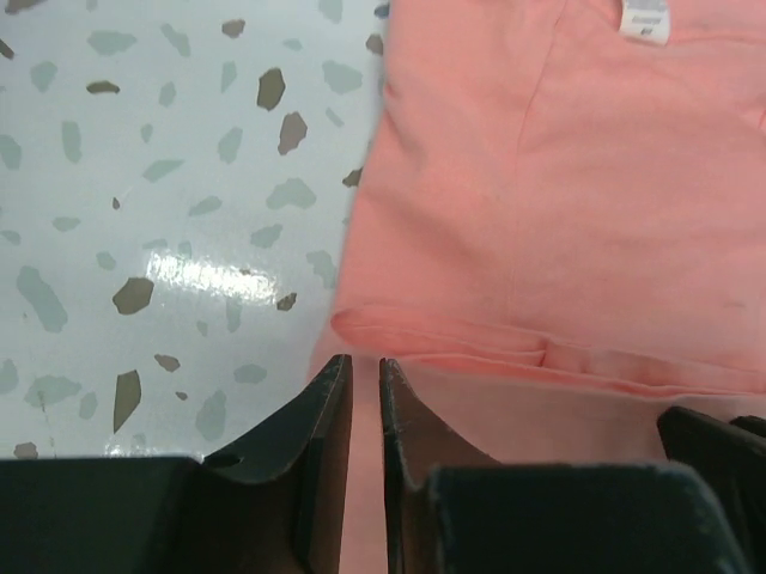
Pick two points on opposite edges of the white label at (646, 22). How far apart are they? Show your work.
Physical span ≈ 2.5 cm
Edge pixels: (621, 22), (669, 22)
Apparent span = 669 - 621 = 48 px
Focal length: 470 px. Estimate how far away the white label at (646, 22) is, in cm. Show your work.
Distance = focal length * physical span / apparent span = 470 * 2.5 / 48 = 24.5 cm
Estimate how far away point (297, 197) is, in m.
0.213
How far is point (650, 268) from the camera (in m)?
0.215
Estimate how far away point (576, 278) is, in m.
0.210
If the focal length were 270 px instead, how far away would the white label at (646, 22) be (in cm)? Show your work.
Distance = focal length * physical span / apparent span = 270 * 2.5 / 48 = 14.1 cm
